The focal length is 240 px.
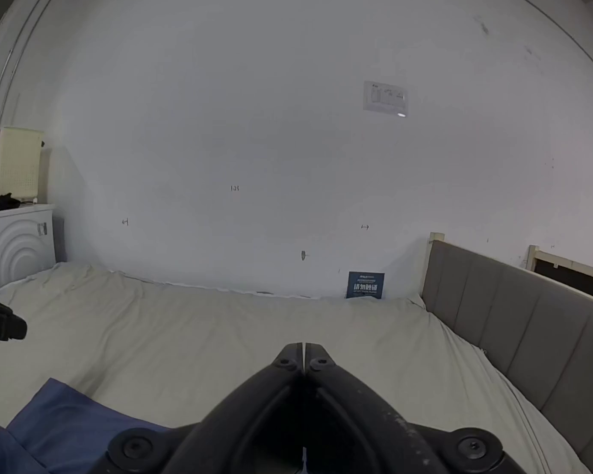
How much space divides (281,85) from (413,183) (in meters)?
0.775

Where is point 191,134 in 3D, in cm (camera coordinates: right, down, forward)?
(-51.0, -49.3, 103.8)

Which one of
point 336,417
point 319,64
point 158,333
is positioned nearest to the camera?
point 336,417

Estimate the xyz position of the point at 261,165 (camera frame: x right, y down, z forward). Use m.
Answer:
(-0.157, -0.322, 1.054)

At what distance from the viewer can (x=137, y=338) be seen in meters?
0.565

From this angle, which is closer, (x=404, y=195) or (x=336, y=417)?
(x=336, y=417)

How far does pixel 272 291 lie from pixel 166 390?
74.4cm

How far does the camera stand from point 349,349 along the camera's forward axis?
2.103ft

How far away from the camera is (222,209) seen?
1.086 metres

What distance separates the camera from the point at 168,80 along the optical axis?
0.994 m

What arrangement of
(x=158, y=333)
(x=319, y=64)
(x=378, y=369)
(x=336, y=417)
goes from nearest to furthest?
(x=336, y=417), (x=378, y=369), (x=158, y=333), (x=319, y=64)

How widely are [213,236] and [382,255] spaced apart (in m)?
0.804

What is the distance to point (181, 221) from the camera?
1099mm

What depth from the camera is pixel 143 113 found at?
1.023 m

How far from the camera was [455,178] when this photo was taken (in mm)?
1029

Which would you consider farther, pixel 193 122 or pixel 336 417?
pixel 193 122

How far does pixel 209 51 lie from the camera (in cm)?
96.6

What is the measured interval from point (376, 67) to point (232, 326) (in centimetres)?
129.4

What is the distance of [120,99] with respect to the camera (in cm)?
101.1

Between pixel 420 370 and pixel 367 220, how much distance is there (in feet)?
2.308

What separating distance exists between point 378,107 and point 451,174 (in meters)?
0.491

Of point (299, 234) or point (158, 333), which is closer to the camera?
point (158, 333)

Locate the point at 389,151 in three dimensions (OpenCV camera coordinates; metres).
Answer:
(0.427, -0.401, 1.029)
